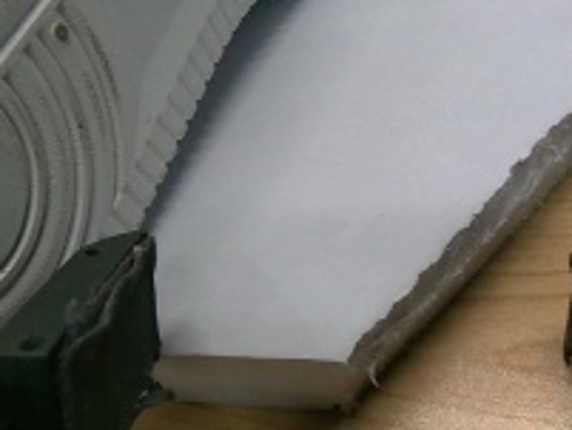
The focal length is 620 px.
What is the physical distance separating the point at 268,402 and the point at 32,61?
2.78 inches

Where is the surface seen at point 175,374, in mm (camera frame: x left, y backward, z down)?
(20, -114, 29)

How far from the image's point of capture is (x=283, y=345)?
102mm

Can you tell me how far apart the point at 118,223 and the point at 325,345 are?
0.045 metres

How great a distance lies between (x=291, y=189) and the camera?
12.6cm

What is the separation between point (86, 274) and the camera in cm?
8.1

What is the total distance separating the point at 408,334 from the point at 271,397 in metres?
0.028

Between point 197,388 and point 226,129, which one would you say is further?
point 226,129

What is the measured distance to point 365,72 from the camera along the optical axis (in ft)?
0.474

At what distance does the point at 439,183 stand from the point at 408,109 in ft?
0.078

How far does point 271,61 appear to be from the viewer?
0.525 ft

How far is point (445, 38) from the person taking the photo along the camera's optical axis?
0.472 ft

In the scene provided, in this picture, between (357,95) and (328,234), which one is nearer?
(328,234)

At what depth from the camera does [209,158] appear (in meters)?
0.141

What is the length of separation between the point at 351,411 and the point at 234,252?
0.037 metres

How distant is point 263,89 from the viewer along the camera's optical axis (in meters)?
0.153

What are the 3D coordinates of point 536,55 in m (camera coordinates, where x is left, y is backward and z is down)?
(-0.053, -0.130, -0.034)

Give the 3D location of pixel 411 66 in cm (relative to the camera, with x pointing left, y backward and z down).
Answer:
(-2.9, -14.0, -3.3)

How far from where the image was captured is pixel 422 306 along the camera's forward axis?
0.344 ft

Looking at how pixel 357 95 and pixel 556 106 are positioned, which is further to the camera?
pixel 357 95

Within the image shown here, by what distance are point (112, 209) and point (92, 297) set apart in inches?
1.63
